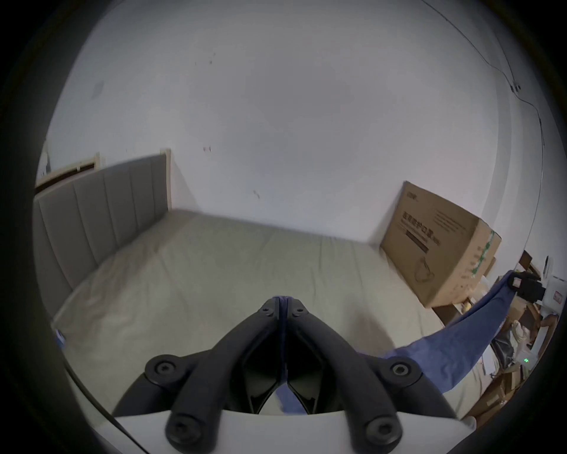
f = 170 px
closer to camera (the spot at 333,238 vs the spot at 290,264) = spot at 290,264
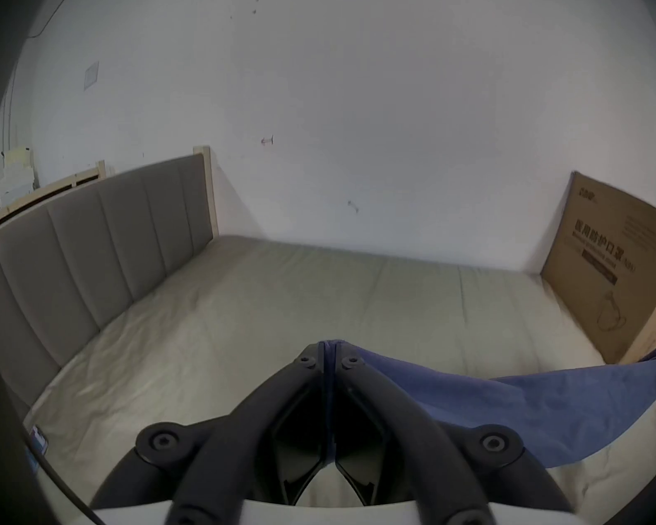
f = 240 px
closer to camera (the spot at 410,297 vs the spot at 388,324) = spot at 388,324
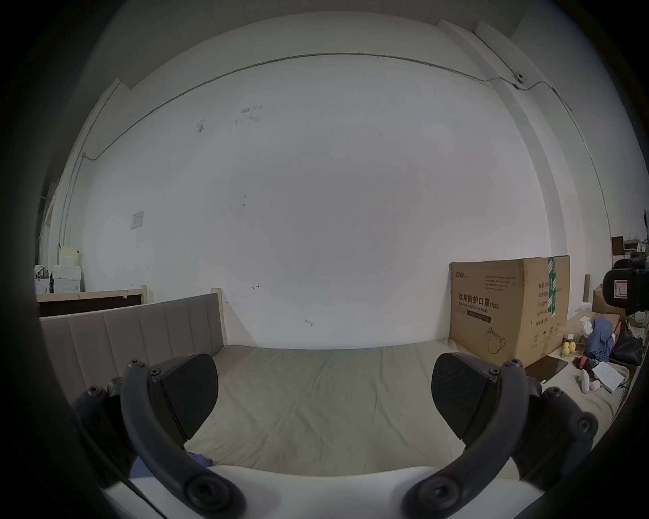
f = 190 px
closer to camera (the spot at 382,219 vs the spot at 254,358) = spot at 254,358
